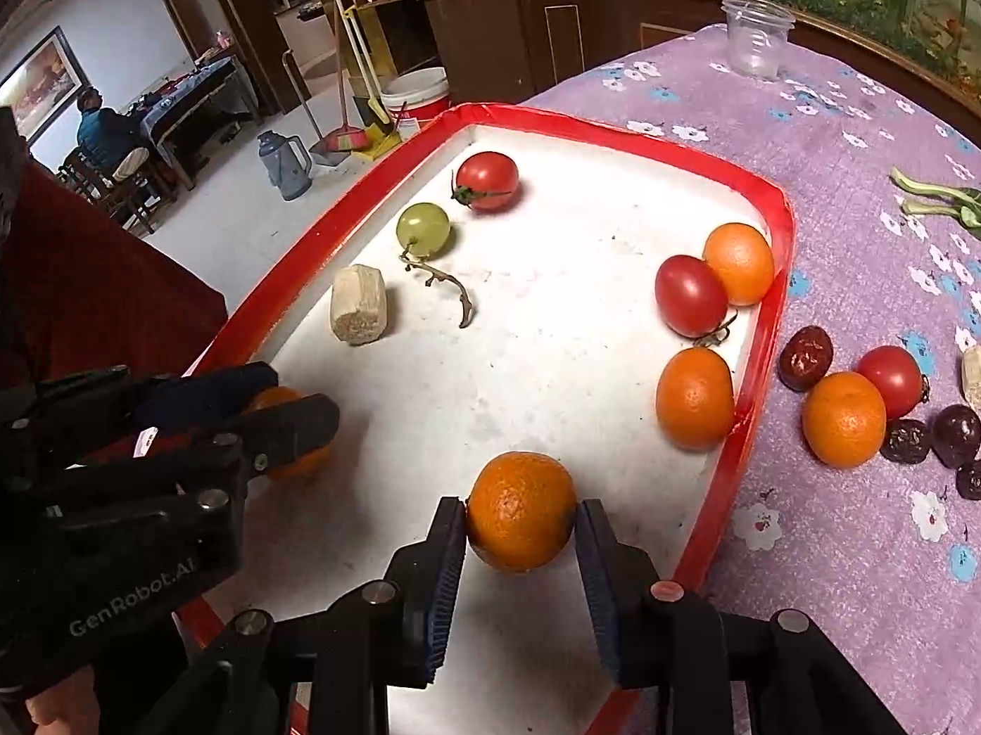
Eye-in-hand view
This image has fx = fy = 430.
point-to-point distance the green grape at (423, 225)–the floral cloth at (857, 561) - 23.3 cm
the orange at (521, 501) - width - 3.0 cm
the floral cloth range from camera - 11.8 cm
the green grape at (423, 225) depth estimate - 18.5 cm
